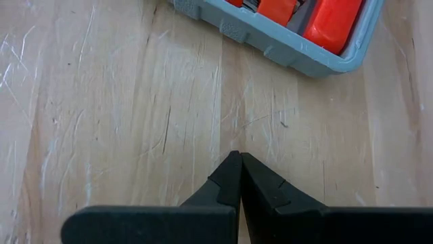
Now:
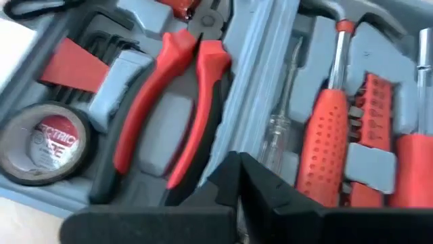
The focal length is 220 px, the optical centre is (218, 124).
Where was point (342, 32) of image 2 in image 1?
out of view
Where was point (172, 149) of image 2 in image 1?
out of view
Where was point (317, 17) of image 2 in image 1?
out of view
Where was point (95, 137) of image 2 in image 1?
out of view
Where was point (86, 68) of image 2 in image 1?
out of view
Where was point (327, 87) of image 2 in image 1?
out of view
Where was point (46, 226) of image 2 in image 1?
out of view
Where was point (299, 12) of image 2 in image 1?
out of view
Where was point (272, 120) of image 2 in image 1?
out of view
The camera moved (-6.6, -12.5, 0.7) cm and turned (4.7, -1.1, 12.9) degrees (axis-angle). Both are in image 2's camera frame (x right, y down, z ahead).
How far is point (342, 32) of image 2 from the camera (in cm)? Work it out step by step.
In image 1: out of view, so can't triangulate
Depth ≈ 14.7 cm
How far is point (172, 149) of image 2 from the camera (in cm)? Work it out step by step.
In image 1: out of view, so can't triangulate
Depth ≈ 12.0 cm
